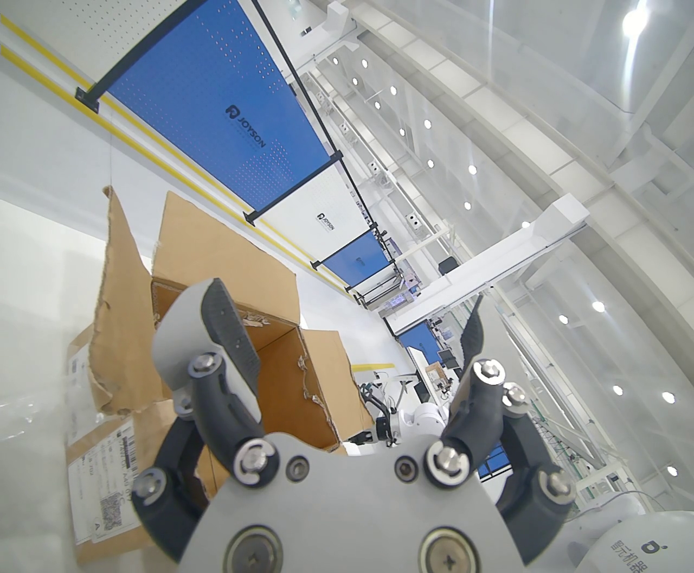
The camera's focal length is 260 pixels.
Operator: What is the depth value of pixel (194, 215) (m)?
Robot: Roughly 0.35 meters.
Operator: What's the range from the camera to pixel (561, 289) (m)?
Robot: About 5.42 meters.
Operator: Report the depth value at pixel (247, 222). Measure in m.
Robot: Depth: 2.50 meters.
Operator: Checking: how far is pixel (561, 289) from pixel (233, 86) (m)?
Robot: About 6.67 meters, straight-line.
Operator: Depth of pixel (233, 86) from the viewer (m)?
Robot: It's roughly 1.67 meters from the lens.
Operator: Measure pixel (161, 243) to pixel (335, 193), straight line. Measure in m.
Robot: Roughly 2.70 meters in a straight line.
